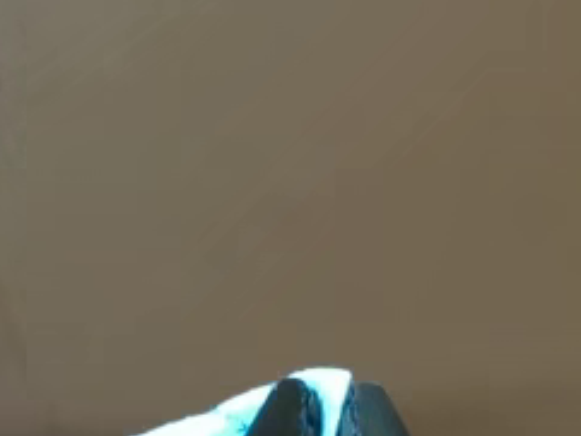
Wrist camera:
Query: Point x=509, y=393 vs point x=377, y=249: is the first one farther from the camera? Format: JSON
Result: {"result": true}
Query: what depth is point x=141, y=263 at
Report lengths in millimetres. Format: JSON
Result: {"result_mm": 642}
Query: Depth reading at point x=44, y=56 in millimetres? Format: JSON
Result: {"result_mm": 545}
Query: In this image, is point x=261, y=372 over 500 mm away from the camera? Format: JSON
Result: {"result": true}
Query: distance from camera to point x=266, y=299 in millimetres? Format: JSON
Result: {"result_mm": 674}
